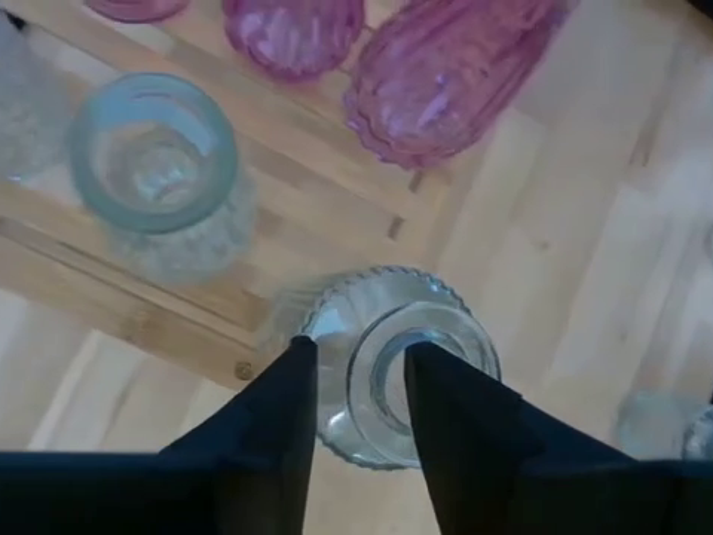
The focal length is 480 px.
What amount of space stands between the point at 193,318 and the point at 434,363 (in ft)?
0.493

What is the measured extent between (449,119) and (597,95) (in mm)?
351

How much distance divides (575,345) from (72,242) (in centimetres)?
43.9

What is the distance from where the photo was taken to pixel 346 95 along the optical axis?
233 mm

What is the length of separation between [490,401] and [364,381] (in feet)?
0.119

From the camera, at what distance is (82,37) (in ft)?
0.673

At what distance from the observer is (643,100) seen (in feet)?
1.681

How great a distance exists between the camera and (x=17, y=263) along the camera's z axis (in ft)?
0.632

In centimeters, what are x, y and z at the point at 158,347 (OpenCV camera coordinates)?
(-8.9, 3.6, 20.8)

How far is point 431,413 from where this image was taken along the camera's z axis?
0.088 meters

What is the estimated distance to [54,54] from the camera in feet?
0.663

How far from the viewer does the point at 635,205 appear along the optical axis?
1.648 feet

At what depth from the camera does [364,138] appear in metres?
0.229

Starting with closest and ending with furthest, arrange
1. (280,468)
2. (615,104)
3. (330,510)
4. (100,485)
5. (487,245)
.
(100,485), (280,468), (330,510), (487,245), (615,104)

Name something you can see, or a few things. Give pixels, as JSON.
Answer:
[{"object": "clear ribbed vase", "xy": [398, 361]}]

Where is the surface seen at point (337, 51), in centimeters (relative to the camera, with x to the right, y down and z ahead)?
(-0.8, -9.1, 20.2)

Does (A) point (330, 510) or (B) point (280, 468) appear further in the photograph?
(A) point (330, 510)

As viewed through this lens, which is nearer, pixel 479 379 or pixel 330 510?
pixel 479 379
